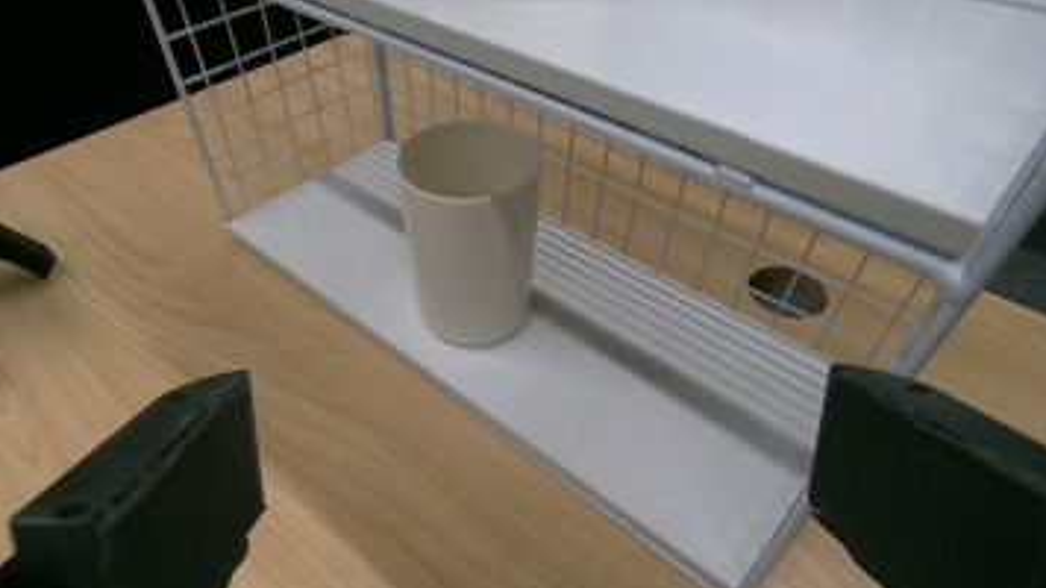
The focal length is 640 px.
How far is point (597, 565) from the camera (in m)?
0.291
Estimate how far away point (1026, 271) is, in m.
1.391
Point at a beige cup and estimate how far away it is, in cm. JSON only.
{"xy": [471, 227], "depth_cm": 28.9}
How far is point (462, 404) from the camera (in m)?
0.349
